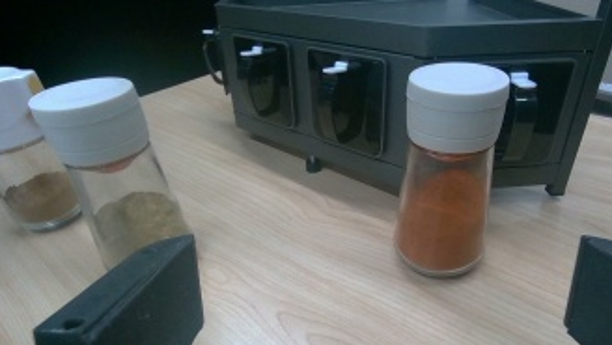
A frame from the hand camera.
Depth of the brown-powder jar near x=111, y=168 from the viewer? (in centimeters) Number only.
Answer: 25.6
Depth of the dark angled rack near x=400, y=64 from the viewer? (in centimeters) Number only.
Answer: 30.7
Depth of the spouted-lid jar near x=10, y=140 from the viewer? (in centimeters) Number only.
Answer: 32.2
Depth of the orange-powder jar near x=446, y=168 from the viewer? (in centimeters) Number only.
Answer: 24.9
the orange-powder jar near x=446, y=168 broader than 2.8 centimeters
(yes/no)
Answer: yes
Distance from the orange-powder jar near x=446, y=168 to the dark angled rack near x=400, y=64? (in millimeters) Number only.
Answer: 107
